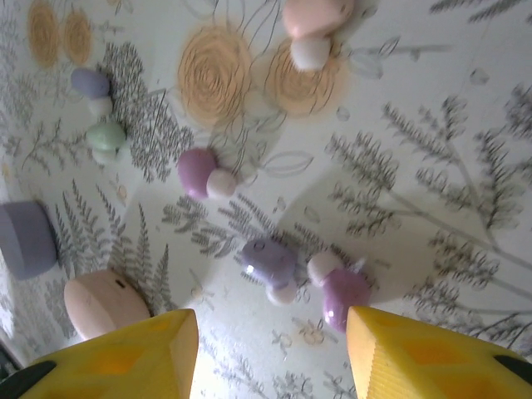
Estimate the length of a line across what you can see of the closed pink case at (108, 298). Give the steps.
Actual span: about 4.5 cm
Opposite edges: (67, 313), (135, 289)
Apparent span = sqrt((135 - 67)^2 + (313 - 289)^2) = 72 px
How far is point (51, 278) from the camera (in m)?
0.27
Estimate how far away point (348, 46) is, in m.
0.10
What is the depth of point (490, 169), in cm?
8.6
